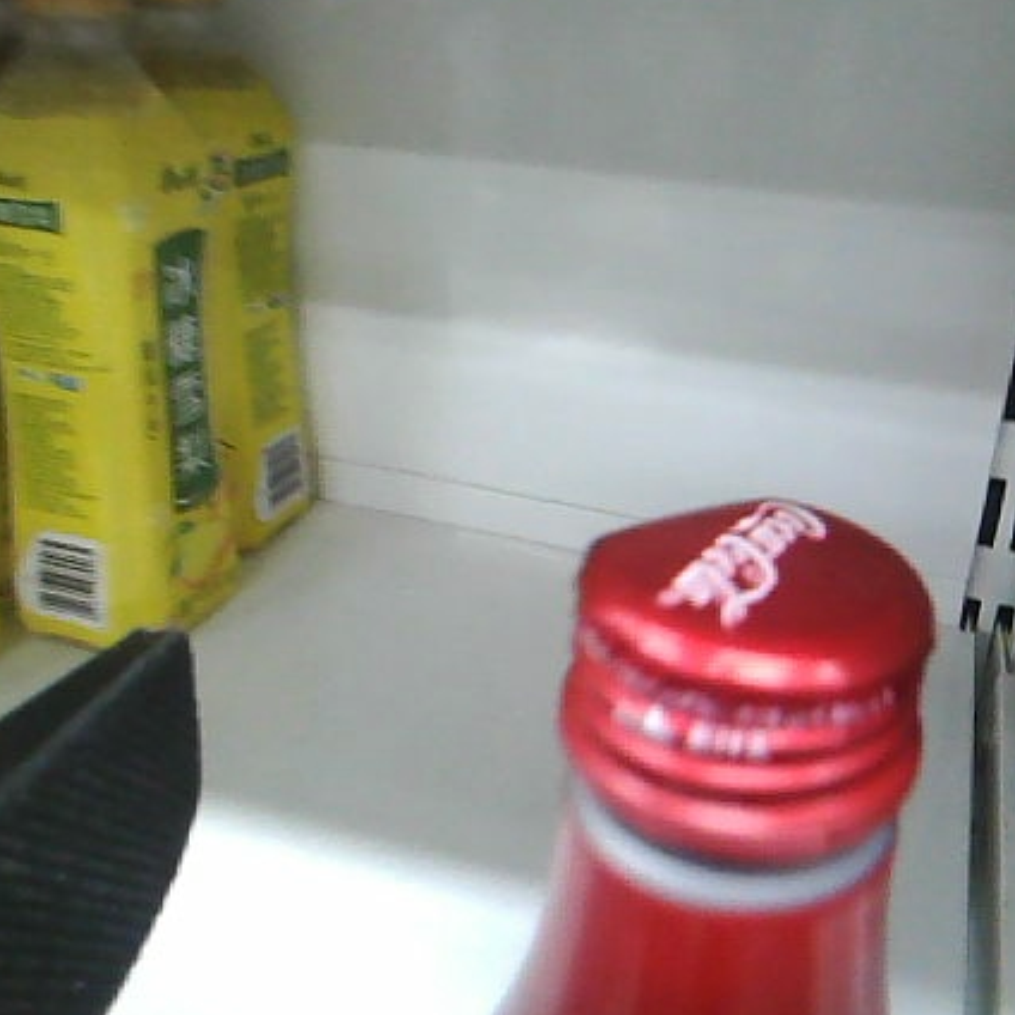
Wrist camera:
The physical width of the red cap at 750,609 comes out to 26 mm.
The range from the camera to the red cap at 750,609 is 87 mm.
